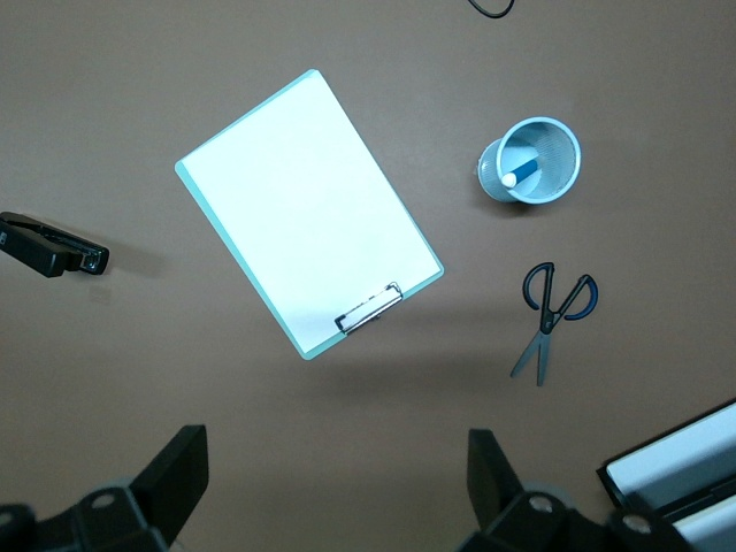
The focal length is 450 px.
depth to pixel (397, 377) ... 59.6 centimeters.
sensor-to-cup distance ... 47.3 centimeters.
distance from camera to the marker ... 53.8 centimeters.
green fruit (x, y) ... No green fruit in view.
